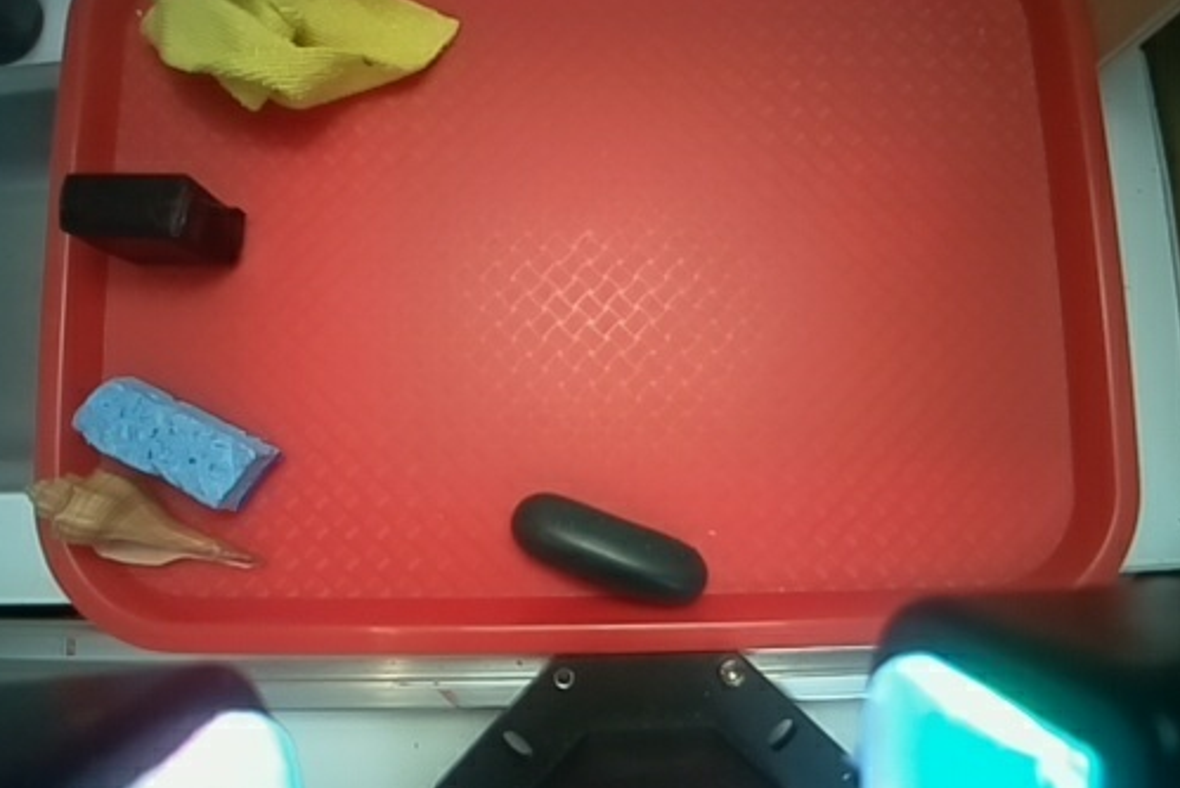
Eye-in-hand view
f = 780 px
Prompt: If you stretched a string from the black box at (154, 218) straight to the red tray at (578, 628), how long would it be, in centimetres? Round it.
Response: About 20 cm.

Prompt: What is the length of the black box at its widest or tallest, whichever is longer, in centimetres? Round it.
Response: Approximately 6 cm.

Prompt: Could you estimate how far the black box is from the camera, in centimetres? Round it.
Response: 25 cm, roughly.

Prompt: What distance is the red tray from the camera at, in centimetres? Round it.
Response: That's 27 cm.

